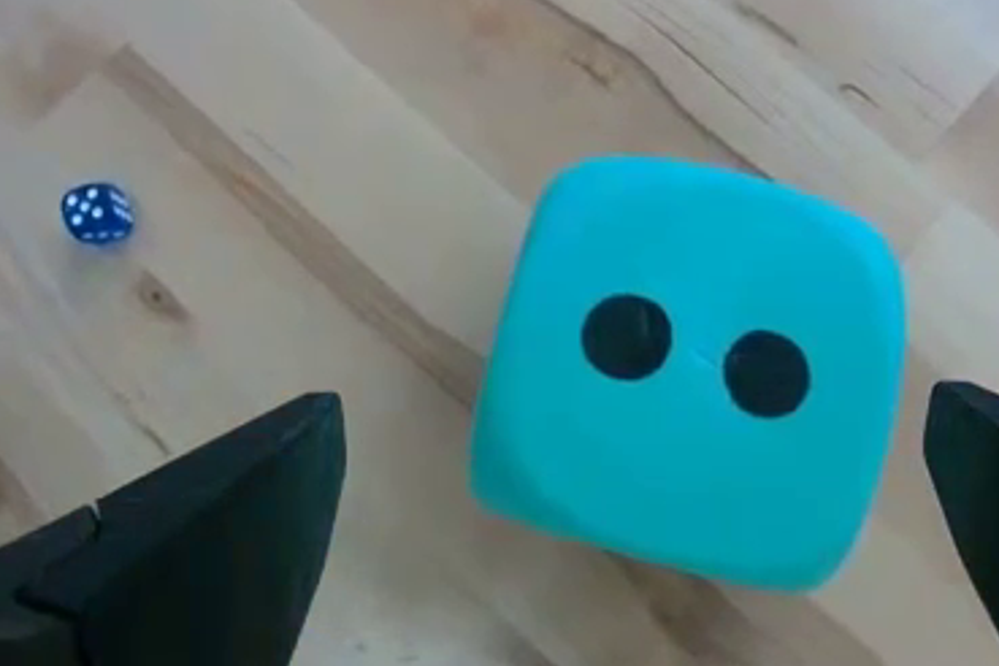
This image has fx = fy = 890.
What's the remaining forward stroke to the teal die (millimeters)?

Approx. 59 millimetres.

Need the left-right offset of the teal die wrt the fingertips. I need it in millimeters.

11 millimetres right.

